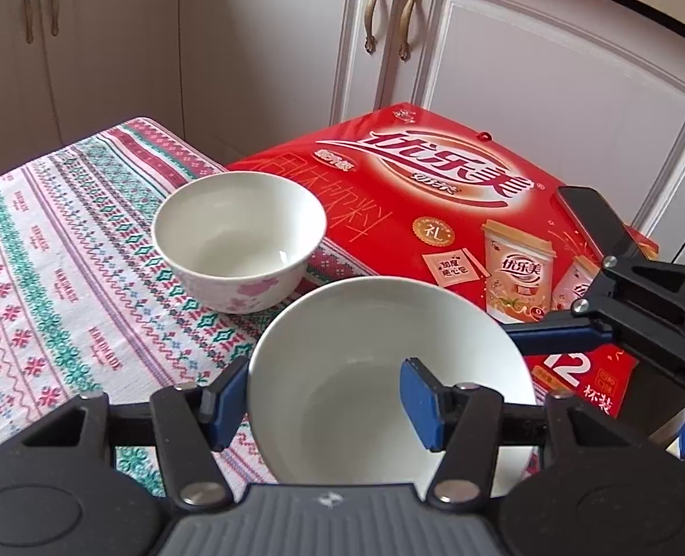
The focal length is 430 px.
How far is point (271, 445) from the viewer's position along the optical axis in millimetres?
137

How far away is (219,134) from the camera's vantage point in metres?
1.091

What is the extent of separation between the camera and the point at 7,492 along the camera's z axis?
4.7 cm

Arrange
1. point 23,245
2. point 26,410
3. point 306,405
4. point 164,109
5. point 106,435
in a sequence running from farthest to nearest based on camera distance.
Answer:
point 164,109 → point 23,245 → point 26,410 → point 306,405 → point 106,435

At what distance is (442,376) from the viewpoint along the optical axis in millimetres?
179

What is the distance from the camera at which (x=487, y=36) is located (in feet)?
1.824

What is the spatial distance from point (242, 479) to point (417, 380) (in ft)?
0.432

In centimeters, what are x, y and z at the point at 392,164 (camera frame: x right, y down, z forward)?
(5.6, -12.5, 46.1)

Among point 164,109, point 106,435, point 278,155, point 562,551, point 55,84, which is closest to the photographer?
point 562,551

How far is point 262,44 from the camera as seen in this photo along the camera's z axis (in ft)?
2.695

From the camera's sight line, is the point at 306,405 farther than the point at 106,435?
Yes

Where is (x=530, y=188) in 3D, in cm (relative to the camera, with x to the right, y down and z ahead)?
(22.7, -10.6, 47.9)

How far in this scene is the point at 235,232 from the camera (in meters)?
0.310

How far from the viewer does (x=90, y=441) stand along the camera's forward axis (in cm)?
6.9

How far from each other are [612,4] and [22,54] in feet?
3.600

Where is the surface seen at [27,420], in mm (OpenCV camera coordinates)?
(-187, 87, 197)

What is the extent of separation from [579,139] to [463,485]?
64.5cm

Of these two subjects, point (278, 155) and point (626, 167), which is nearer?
point (278, 155)

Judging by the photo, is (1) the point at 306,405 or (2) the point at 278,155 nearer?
(1) the point at 306,405

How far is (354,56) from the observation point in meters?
0.705

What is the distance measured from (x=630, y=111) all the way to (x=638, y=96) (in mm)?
28

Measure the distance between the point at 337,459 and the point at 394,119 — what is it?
491 mm

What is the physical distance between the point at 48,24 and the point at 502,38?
0.916 metres
